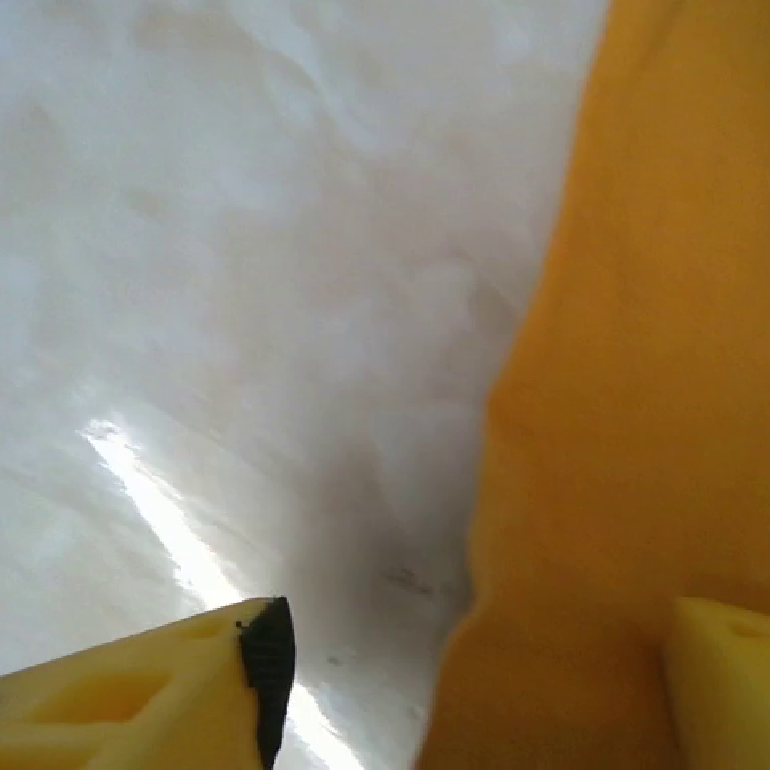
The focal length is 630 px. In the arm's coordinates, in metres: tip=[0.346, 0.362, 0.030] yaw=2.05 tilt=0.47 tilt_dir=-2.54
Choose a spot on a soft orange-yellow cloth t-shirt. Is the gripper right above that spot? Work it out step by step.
Soft orange-yellow cloth t-shirt: at (738, 409)
Spot straight below the gripper: (480, 610)
Offset right in the image ~ 0.042 m
Offset up in the image ~ 0.033 m
Image right, in the arm's axes = (cos(yaw), sin(yaw)) = (cos(2.05), sin(2.05)) = (-0.461, 0.887)
Image up, in the arm's axes = (-sin(yaw), cos(yaw)) = (-0.887, -0.461)
Move = offset right * image right + offset up * image up = 0.042 * (-0.461, 0.887) + 0.033 * (-0.887, -0.461) = (-0.049, 0.022) m
Goal = tip + move = (0.346, 0.362) + (-0.049, 0.022) = (0.297, 0.384) m
Distance to move = sqrt((-0.049)**2 + 0.022**2) = 0.054 m
Lined up (within 0.02 m)? 0.054 >= 0.02, so no
